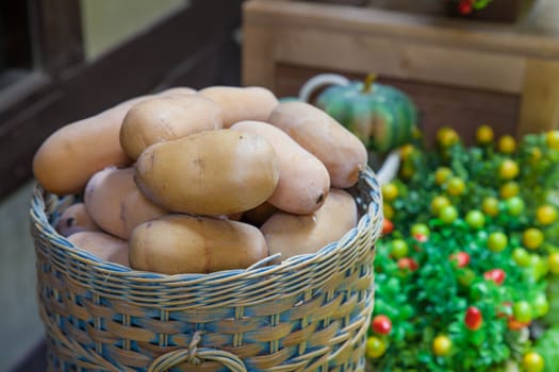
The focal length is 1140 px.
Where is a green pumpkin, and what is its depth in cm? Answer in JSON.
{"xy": [372, 113], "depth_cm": 178.1}
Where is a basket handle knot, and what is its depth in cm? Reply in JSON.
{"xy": [194, 350], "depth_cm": 111.8}
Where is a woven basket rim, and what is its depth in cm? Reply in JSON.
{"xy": [199, 277], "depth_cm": 109.1}
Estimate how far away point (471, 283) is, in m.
1.457
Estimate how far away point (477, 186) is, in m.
1.679
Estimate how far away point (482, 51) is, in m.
1.871
